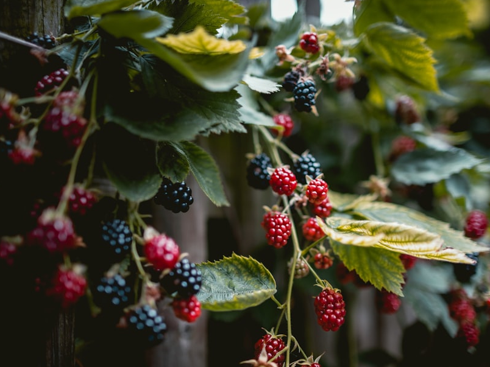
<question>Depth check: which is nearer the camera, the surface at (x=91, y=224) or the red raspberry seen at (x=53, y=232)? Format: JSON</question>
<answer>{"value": "red raspberry seen at (x=53, y=232)"}</answer>
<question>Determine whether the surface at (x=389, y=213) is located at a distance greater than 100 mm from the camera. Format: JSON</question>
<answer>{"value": true}</answer>
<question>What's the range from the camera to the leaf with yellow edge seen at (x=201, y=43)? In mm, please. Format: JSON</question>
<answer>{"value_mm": 190}</answer>
